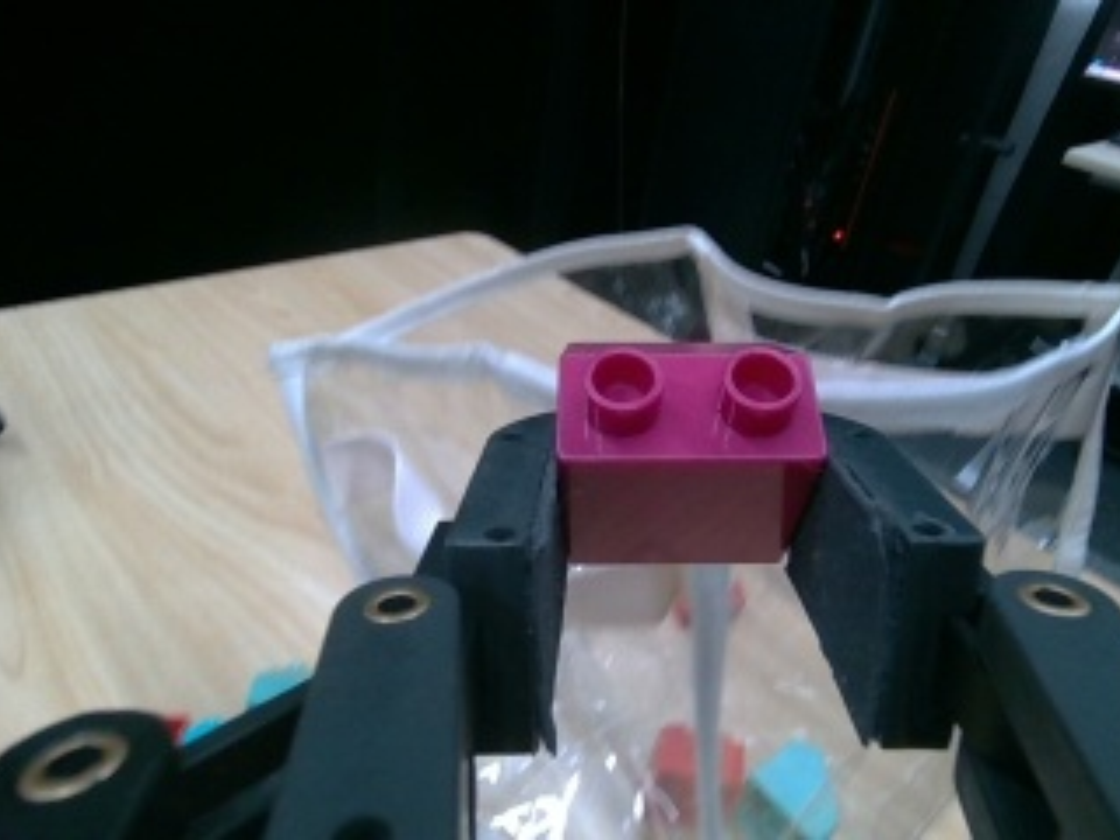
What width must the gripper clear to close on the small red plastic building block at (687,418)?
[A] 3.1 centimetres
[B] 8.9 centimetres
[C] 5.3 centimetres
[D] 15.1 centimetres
[A]
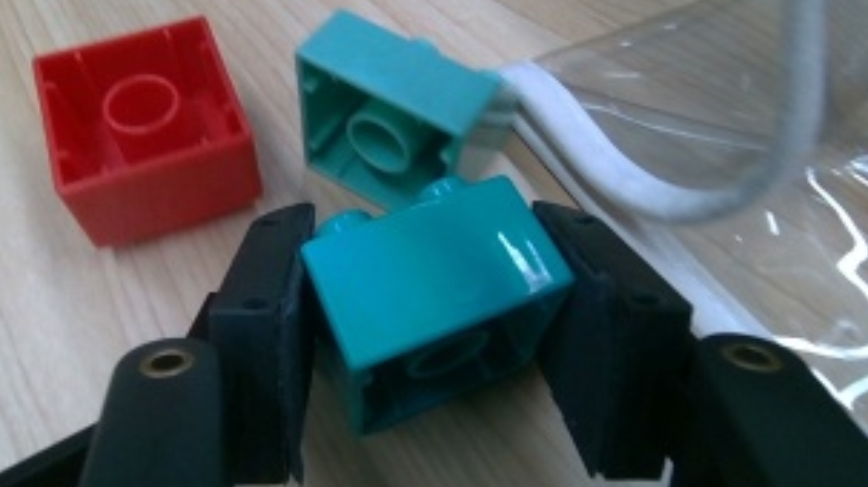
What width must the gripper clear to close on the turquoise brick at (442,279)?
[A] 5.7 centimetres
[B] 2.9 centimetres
[B]
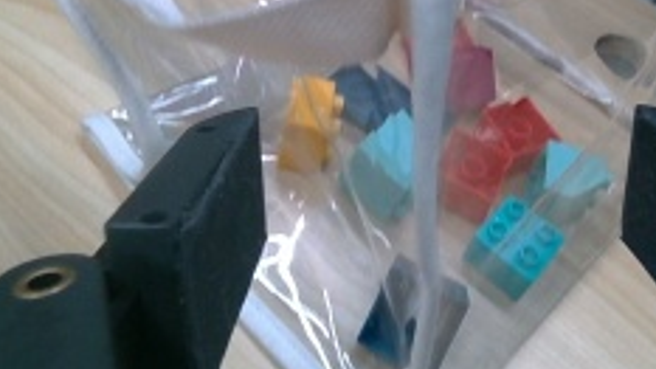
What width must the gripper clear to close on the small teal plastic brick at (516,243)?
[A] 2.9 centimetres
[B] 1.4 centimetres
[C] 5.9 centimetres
[A]
